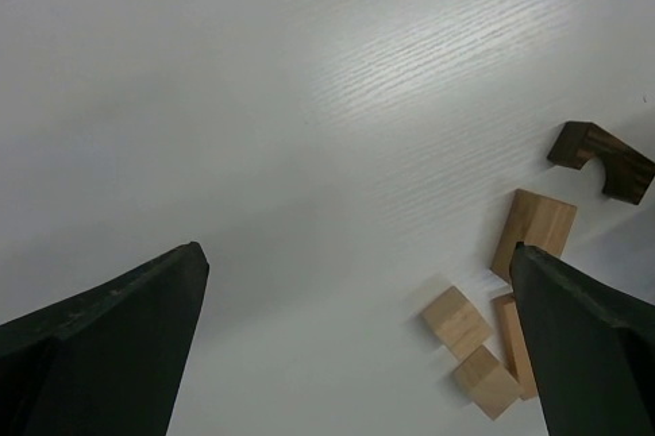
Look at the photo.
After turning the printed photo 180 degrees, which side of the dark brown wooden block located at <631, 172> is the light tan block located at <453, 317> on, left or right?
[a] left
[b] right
b

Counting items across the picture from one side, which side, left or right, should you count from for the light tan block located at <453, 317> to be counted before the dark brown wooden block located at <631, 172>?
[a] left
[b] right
a

